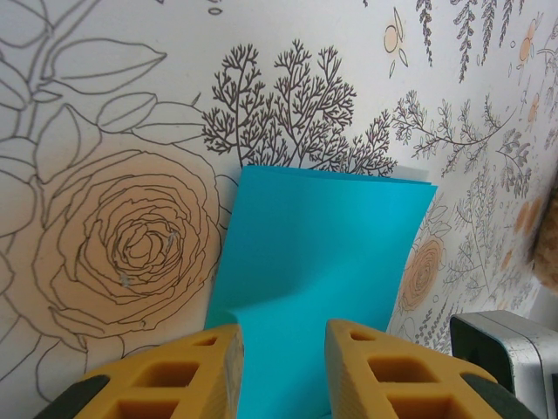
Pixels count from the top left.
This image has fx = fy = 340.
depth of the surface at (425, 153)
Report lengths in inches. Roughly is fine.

5

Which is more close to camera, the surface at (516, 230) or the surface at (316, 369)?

surface at (316, 369)

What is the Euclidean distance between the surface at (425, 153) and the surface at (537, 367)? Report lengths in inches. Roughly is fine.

3

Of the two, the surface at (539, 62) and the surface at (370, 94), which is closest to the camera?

surface at (370, 94)

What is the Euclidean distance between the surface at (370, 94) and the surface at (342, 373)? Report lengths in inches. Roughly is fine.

3

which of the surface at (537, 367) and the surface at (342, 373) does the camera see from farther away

surface at (537, 367)

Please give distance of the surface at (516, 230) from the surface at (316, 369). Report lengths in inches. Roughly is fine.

10

